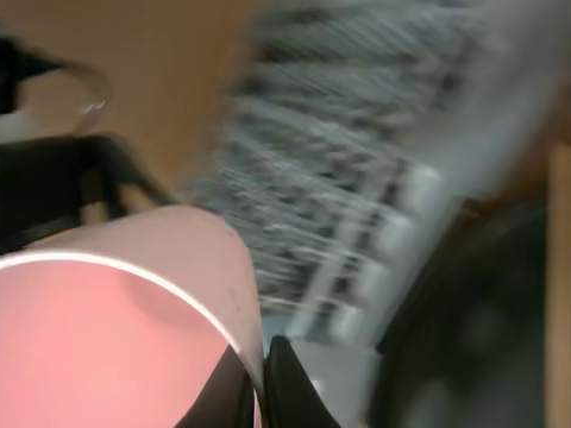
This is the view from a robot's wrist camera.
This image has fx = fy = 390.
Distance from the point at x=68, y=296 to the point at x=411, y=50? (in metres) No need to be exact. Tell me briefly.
Taking depth into account, the point at x=411, y=50 and the point at x=68, y=296 are 0.38 m apart.
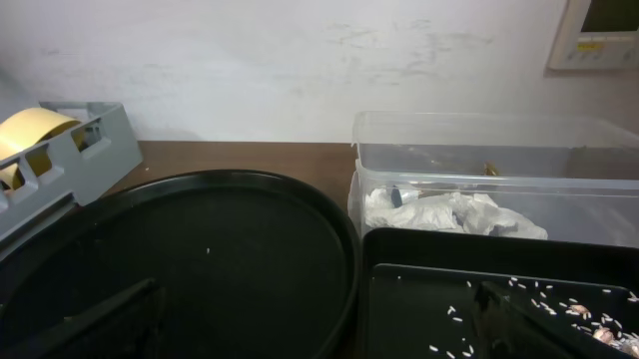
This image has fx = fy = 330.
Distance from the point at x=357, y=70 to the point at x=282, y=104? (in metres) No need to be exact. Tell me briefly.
Taking depth into account, the point at x=282, y=104 and the point at x=357, y=70 are 0.15 m apart.
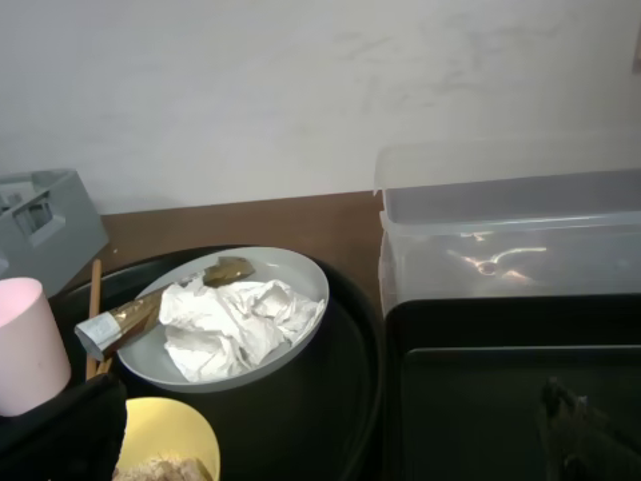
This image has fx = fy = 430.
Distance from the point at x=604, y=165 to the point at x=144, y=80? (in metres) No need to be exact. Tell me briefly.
Taking depth into account, the point at x=144, y=80 and the point at x=604, y=165 are 0.55 m apart.
